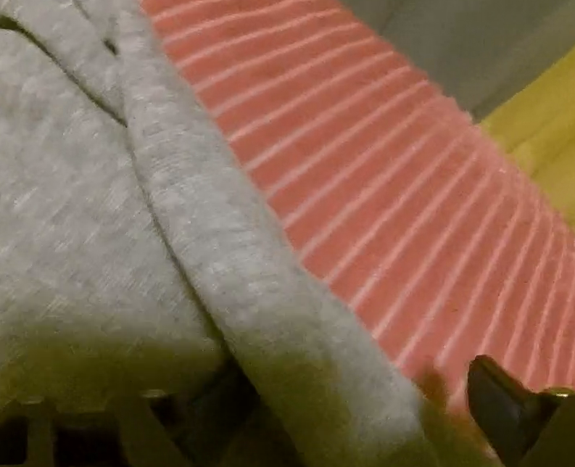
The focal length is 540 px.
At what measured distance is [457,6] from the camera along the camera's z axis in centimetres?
79.7

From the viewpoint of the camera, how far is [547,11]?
2.336ft

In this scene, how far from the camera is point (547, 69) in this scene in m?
0.771

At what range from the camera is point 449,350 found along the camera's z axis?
0.632ft

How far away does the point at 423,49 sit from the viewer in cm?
88.8

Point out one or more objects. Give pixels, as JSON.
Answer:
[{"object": "grey marl jersey pants", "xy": [13, 192]}, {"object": "pink ribbed bedspread", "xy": [426, 163]}]

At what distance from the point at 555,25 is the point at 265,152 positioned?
0.719m

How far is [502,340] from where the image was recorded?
0.676ft

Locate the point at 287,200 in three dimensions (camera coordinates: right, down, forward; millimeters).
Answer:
(0, -12, 196)

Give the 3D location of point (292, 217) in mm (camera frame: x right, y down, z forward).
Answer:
(2, -6, 193)

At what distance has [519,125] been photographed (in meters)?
0.864

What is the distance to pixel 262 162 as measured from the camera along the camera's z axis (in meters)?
0.199
